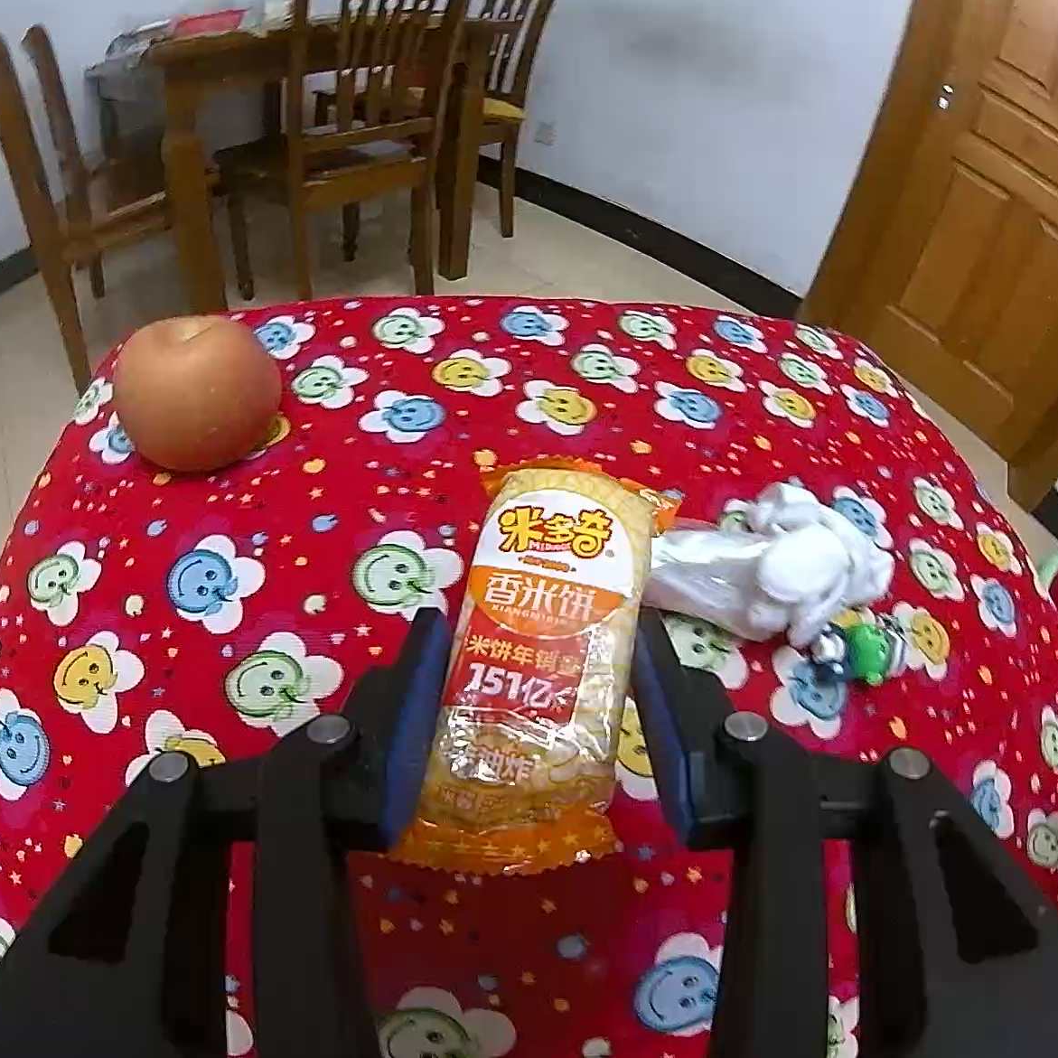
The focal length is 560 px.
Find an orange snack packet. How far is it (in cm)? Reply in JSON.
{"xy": [523, 753], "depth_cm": 9.4}
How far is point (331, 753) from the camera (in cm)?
6.7
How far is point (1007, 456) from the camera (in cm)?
136.1
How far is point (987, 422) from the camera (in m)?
1.376
